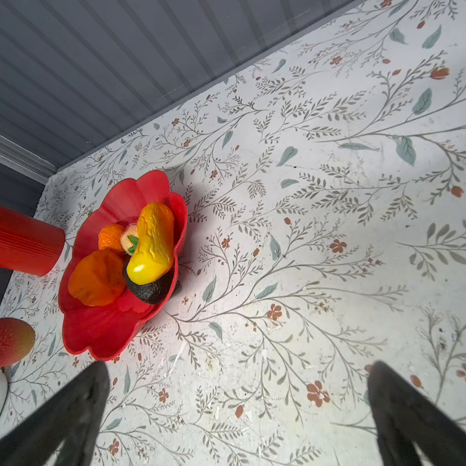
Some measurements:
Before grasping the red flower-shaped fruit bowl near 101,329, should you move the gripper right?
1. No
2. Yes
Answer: 1
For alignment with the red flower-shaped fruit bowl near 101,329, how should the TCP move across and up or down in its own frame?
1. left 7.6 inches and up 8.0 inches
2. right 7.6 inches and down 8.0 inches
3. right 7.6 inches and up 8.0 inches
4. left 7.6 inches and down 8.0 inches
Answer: 4
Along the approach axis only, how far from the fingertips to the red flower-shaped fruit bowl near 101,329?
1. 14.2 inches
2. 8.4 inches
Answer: 2
